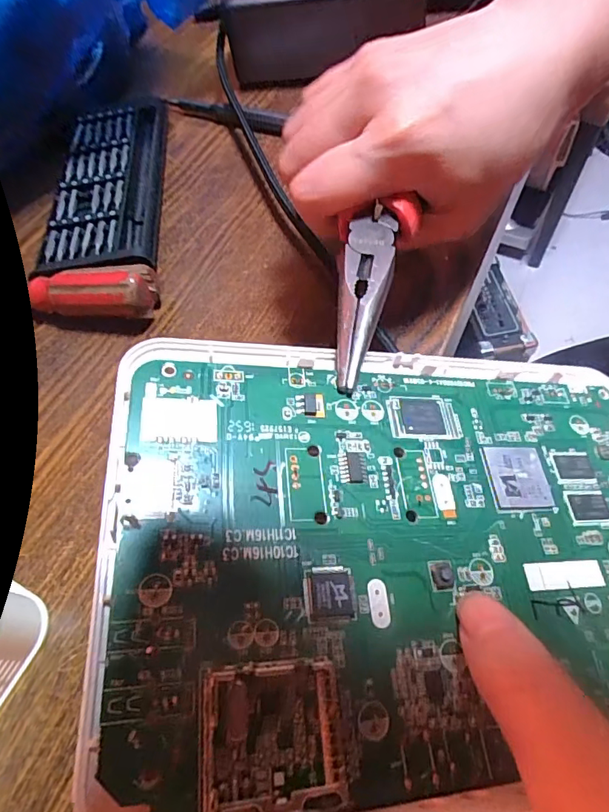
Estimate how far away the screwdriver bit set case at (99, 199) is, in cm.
28.8
